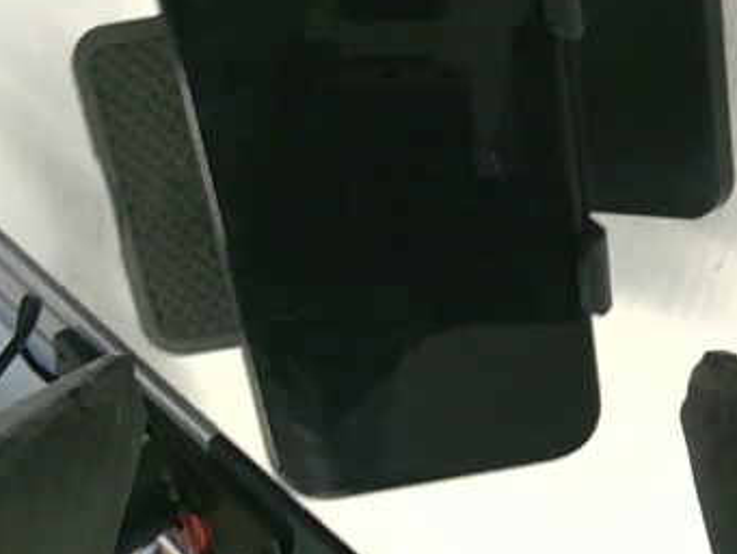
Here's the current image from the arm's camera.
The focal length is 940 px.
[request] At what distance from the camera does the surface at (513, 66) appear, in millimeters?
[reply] 174 mm from the camera.
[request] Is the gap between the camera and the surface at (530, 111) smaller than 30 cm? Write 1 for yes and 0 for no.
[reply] 1
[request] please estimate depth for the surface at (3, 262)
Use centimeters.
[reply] Maybe 57.2 cm.
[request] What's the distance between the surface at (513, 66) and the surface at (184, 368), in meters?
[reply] Around 0.333 m.
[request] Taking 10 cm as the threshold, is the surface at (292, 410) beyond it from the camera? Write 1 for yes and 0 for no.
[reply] 1
